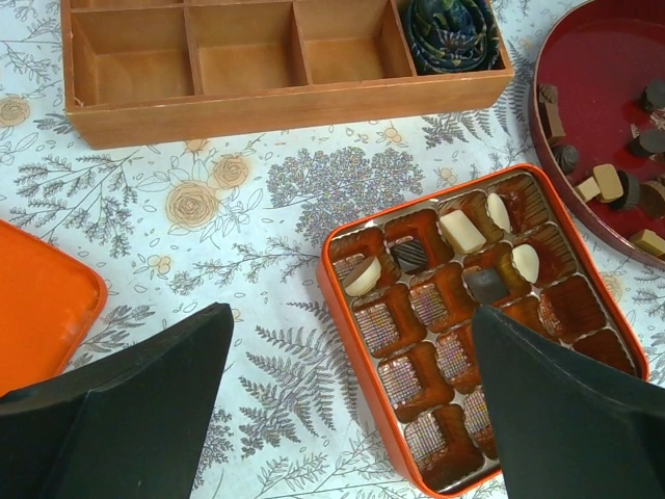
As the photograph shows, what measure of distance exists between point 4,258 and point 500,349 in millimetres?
345

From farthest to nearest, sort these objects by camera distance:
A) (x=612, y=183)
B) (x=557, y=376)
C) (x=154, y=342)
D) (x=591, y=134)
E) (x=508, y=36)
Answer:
(x=508, y=36) → (x=591, y=134) → (x=612, y=183) → (x=154, y=342) → (x=557, y=376)

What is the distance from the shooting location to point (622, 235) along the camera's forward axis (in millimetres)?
381

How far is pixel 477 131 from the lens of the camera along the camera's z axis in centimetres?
40.2

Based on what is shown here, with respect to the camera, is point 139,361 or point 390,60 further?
point 390,60

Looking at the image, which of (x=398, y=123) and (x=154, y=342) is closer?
(x=154, y=342)

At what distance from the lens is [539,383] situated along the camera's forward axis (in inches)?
3.58

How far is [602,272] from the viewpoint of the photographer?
1.223 ft

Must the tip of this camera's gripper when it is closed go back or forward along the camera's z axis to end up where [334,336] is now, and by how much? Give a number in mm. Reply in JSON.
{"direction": "forward", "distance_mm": 187}

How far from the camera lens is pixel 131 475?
0.279ft

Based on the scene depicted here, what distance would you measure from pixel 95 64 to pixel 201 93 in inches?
4.07

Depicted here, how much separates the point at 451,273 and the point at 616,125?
0.806 ft

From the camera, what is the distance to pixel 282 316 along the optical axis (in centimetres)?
33.6

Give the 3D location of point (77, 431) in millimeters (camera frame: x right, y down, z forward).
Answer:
(-38, 27, 69)

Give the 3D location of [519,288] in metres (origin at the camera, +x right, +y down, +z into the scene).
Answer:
(0.143, 0.030, 0.332)

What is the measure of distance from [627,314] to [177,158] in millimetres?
396

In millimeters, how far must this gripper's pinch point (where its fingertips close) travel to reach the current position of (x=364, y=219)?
157

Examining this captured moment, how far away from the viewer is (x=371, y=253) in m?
0.337

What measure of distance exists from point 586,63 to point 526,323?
0.291 meters

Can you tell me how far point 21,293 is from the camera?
319mm

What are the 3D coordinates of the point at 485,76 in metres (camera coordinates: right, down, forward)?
(0.127, -0.143, 0.362)

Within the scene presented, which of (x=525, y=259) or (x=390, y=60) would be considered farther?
(x=390, y=60)

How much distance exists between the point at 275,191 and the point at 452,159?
0.516 ft

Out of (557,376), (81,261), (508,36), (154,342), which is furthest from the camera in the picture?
(508,36)

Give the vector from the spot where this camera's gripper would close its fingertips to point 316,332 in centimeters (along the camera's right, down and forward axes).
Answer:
(-1.8, 4.1, 18.6)

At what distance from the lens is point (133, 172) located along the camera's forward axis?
0.358 metres

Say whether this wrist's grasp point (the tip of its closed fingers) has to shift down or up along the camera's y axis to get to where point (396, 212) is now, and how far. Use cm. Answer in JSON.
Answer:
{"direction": "up", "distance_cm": 4.6}
